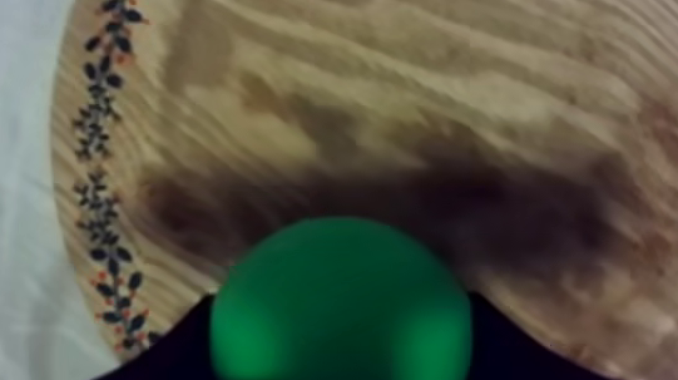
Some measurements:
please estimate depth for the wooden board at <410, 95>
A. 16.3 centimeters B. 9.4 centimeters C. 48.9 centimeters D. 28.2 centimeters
A
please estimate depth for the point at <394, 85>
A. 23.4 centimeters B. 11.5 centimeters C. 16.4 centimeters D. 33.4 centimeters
C
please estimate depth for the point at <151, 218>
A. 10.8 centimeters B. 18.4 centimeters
B
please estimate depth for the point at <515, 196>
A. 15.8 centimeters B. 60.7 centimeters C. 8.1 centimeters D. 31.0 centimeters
A
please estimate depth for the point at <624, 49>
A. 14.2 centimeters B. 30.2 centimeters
A
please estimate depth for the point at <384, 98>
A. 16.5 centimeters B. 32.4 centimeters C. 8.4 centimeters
A
